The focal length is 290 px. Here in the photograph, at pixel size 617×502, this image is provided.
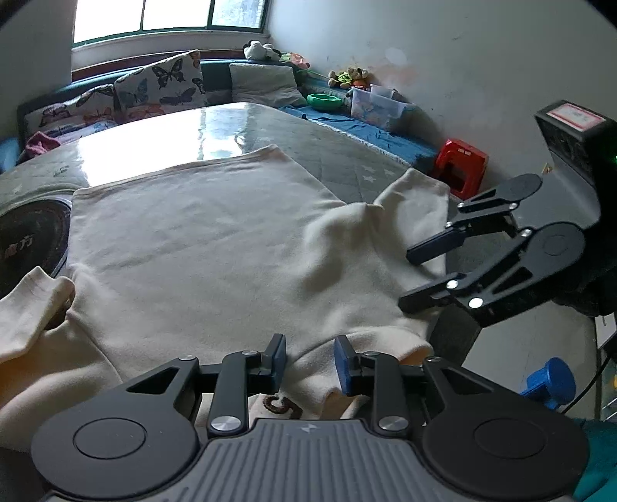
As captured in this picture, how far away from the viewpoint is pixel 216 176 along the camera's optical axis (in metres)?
0.320

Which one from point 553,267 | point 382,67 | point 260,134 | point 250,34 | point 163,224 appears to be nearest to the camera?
point 553,267

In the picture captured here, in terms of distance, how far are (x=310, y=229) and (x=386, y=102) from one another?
6.397ft

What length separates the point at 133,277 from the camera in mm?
188

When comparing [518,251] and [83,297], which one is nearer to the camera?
[83,297]

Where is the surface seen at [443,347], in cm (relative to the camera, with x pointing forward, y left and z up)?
(20.2, -10.4, -5.9)

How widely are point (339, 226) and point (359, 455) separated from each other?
22.5 cm

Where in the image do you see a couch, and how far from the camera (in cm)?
[218, 77], 168.0 cm

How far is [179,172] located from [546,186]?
415 mm

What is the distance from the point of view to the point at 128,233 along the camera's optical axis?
22.4 centimetres

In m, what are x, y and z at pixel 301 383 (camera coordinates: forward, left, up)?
(0.147, 0.004, -0.060)

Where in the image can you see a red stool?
(461,164)

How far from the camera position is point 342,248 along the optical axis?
0.248 meters

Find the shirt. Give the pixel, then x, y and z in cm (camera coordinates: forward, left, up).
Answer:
(201, 247), at (22.7, 9.1, 2.1)

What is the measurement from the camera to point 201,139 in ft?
1.370

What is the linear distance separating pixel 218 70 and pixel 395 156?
1437mm

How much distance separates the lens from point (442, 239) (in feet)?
0.847

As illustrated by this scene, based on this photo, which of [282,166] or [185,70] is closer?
[282,166]

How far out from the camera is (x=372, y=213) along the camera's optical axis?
285 millimetres

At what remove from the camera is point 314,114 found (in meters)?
1.848
